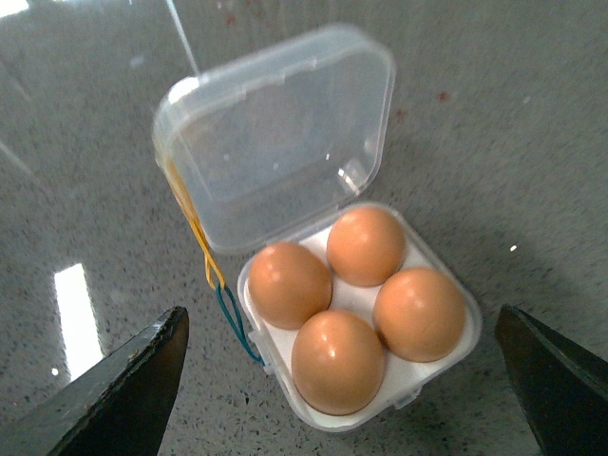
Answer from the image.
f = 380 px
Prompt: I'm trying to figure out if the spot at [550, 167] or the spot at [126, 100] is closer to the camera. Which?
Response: The spot at [550, 167].

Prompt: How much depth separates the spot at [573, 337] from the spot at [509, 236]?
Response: 41 millimeters.

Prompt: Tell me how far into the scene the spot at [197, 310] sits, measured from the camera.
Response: 234 millimeters.

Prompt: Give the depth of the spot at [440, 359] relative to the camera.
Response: 170 millimeters.

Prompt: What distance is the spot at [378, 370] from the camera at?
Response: 159 millimeters.

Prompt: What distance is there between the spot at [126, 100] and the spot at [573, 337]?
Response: 403 millimeters.

